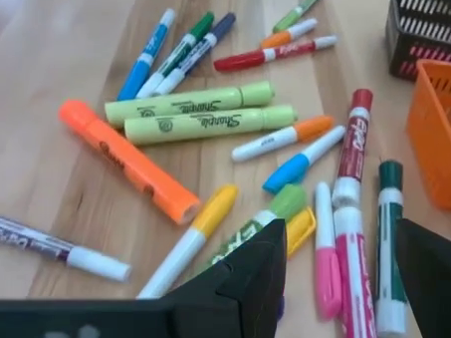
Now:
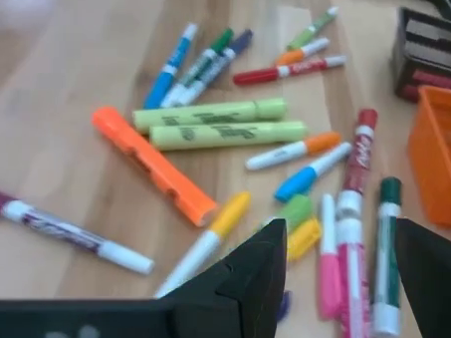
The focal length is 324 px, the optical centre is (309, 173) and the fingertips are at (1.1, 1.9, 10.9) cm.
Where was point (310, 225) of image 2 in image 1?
[304, 217]
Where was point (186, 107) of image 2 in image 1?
[164, 96]
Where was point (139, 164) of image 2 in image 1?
[112, 160]
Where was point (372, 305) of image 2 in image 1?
[375, 301]
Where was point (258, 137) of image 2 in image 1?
[243, 124]
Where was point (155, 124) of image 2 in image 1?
[129, 116]
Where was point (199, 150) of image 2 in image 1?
[179, 142]
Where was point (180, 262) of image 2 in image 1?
[161, 265]
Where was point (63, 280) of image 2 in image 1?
[30, 291]
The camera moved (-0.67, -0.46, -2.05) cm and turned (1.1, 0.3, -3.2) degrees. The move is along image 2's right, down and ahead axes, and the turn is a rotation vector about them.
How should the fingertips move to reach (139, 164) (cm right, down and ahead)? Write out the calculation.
Match in image 1: (112, 160)
Lens distortion: small
Without the rotation = (112, 160) rotated by (-1.1, -0.3, 3.2) degrees = (111, 155)
Parallax in x = 111 − 139 = -28 px
Pixels from centre = 111 − 309 = -198 px
Depth = (focal length × move right − pixels from centre × move ahead) / parallax = (324 × (-0.67) − (-198) × (-2.05)) / (-28) = (-217.08 − 405.9) / (-28) = -622.98 / (-28) = 22.2 cm
Right of the camera ≈ -11.8 cm
Down from the camera ≈ -0.6 cm
Offset = (right, down, depth) − fingertips = (-11.8, -0.6, 22.2) − (1.1, 1.9, 10.9) = (-12.9, -2.5, 11.3) cm
Between the fingers? no
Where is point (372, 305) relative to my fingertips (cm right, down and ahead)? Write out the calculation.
Match in image 1: (375, 301)
Lens distortion: small
Without the rotation = (375, 301) rotated by (-1.1, -0.3, 3.2) degrees = (366, 312)
Parallax in y = 312 − 305 = 7 px, too small to triangulate
Depth ≈ 19.6 cm
Right of the camera = (x − centre x) × depth / focal length = (372 − 309) × 19.6 / 324 = 3.8 cm
Down from the camera = (y − centre y) × depth / focal length = (305 − 173) × 19.6 / 324 = 8.0 cm
Offset = (right, down, depth) − fingertips = (3.8, 8.0, 19.6) − (1.1, 1.9, 10.9) = (2.7, 6.1, 8.7) cm
Between the fingers? no
